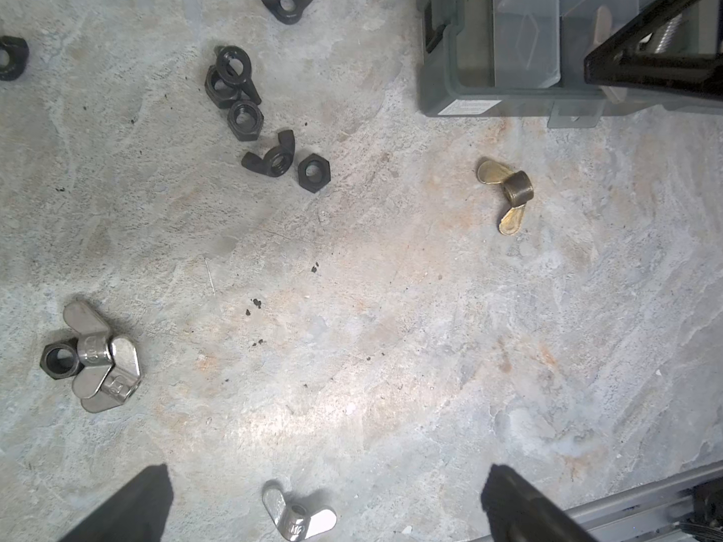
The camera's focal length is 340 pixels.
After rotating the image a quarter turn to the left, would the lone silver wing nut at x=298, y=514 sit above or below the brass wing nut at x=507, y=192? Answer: below
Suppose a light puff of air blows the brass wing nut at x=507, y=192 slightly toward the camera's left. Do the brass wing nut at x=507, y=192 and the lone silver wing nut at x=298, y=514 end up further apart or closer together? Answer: closer together
